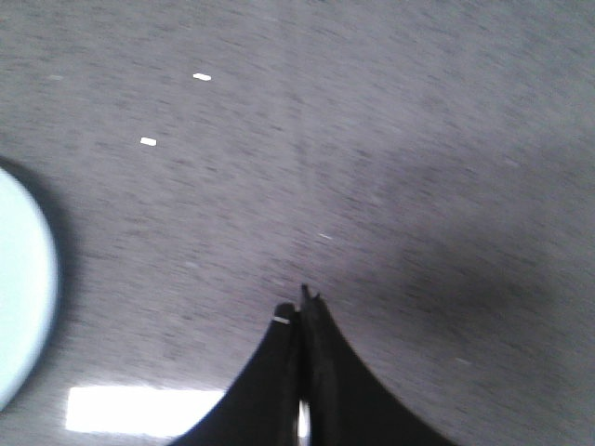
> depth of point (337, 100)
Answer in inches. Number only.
11.9
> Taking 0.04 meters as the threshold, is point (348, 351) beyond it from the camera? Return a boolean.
True
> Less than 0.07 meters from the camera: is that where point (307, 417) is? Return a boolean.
False
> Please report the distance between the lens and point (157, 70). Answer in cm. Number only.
31.4
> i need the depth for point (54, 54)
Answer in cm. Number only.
32.0
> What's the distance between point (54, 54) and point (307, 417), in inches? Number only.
12.6
